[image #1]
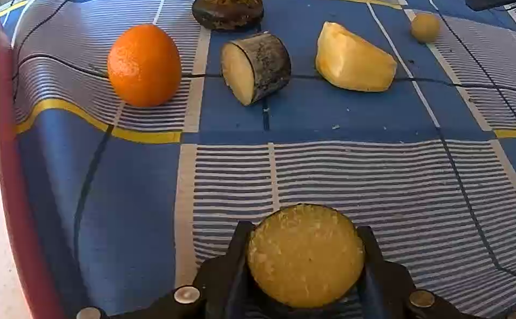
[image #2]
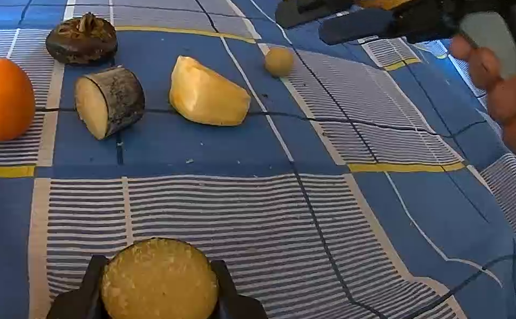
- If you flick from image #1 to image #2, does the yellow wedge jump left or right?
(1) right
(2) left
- (2) left
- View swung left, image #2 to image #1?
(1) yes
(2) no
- (1) yes
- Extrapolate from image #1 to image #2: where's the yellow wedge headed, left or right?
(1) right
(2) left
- (2) left
